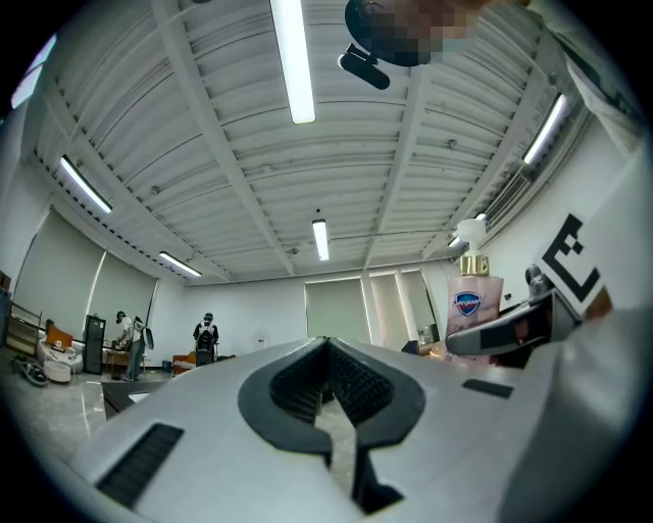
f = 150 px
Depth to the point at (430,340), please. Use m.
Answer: 3.46
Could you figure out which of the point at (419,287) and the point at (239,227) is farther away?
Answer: point at (419,287)
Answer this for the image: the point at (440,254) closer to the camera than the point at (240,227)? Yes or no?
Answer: No
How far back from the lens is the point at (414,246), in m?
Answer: 3.72
